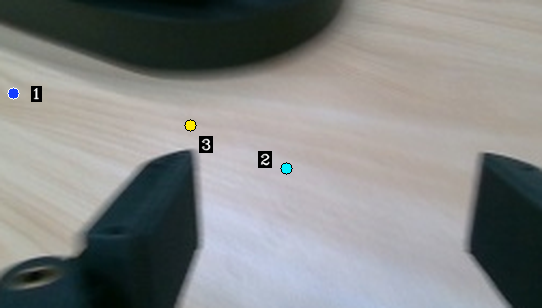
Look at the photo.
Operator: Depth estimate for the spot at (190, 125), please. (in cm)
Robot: About 18.9cm.
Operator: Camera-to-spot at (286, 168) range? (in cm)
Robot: About 17.4cm.
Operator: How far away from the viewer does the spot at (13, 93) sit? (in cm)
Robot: About 20.5cm.
